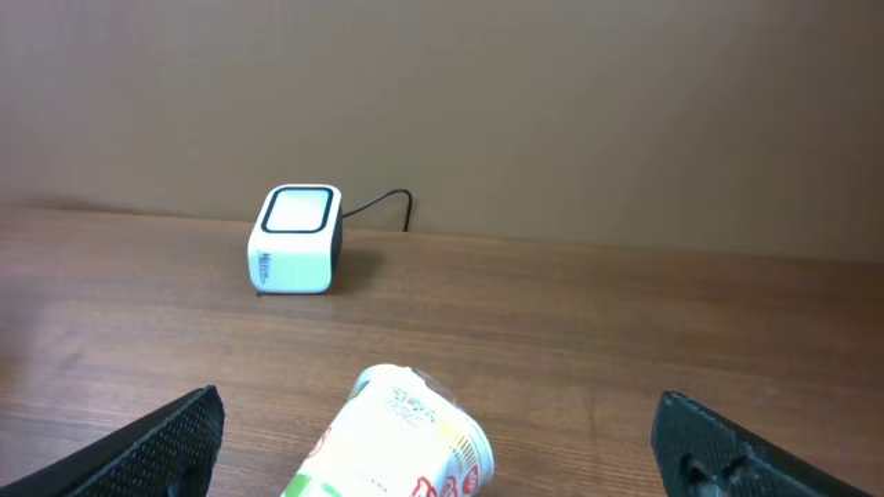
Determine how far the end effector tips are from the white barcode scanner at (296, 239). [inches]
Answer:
Roughly 16.4 in
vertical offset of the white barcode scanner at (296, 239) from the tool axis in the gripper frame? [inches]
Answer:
Down: 4.8 in
